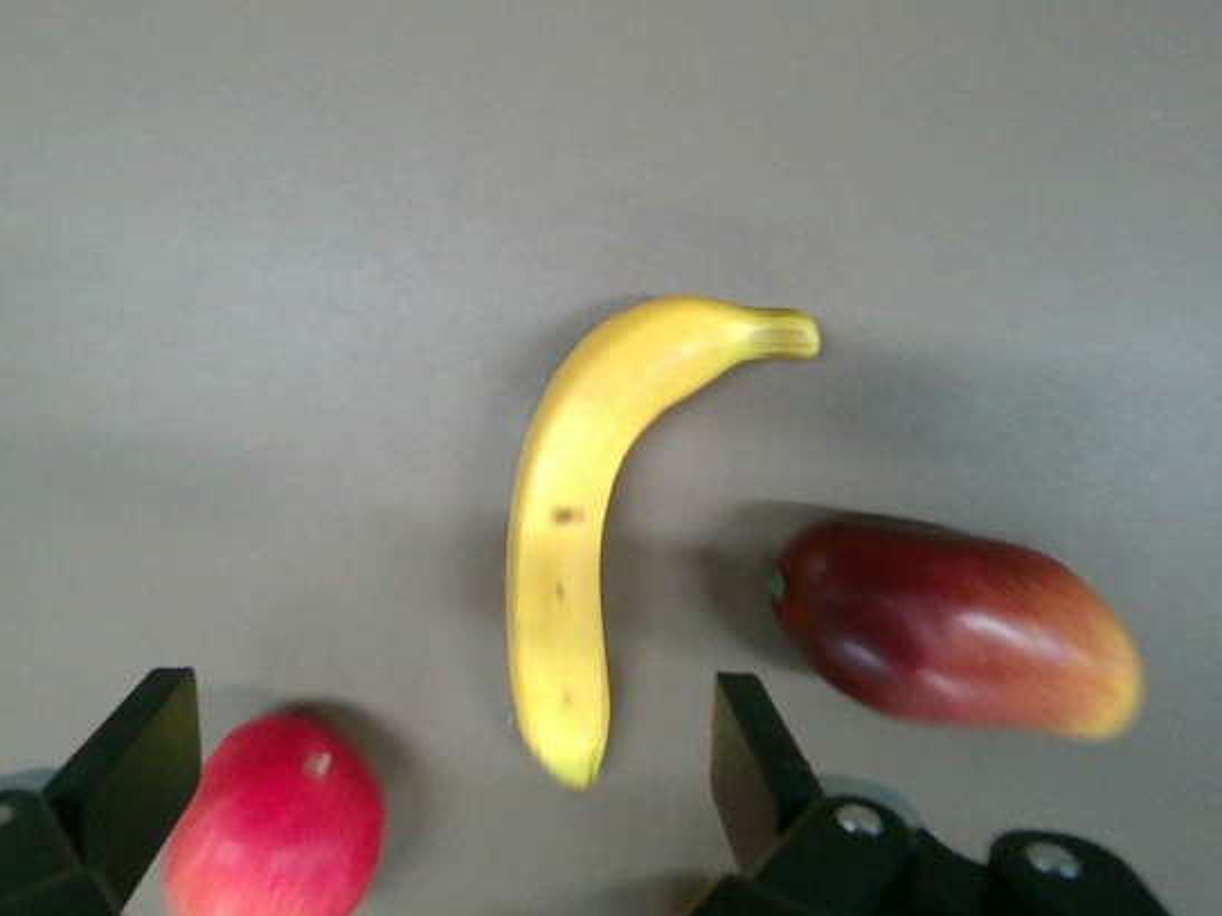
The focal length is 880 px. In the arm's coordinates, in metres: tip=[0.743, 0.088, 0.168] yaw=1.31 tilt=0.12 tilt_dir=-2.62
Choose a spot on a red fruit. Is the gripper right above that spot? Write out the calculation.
Red fruit: at (280, 827)
Spot straight below the gripper: (514, 564)
Error right in the image ≈ -0.078 m
Error up in the image ≈ -0.084 m
Image right, in the arm's axes = (cos(yaw), sin(yaw)) = (cos(1.31), sin(1.31)) = (0.258, 0.966)
Image up, in the arm's axes = (-sin(yaw), cos(yaw)) = (-0.966, 0.258)
Move = error right × image right + error up × image up = -0.078 × (0.258, 0.966) + (-0.084) × (-0.966, 0.258) = (0.061, -0.097) m
New position = tip + move = (0.743, 0.088) + (0.061, -0.097) = (0.804, -0.009) m
Length of the move = √(0.061² + (-0.097)²) = 0.115 m
Lined up (within 0.02 m)? 0.115 ≥ 0.02, so no
